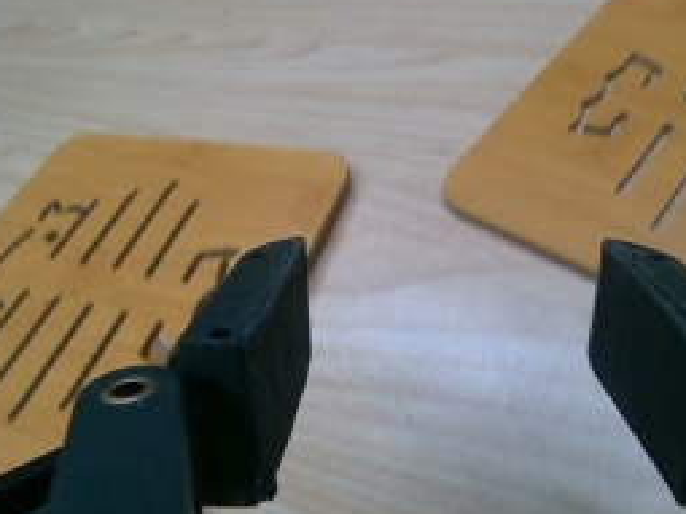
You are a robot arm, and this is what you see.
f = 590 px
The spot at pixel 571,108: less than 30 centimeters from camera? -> yep
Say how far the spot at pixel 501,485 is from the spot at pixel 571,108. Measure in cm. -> 13.2 centimeters
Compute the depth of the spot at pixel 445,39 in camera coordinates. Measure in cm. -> 24.8 centimeters
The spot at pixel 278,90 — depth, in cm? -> 25.9 centimeters
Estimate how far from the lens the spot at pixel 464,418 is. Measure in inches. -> 5.8 inches
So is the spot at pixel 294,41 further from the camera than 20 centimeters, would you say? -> yep
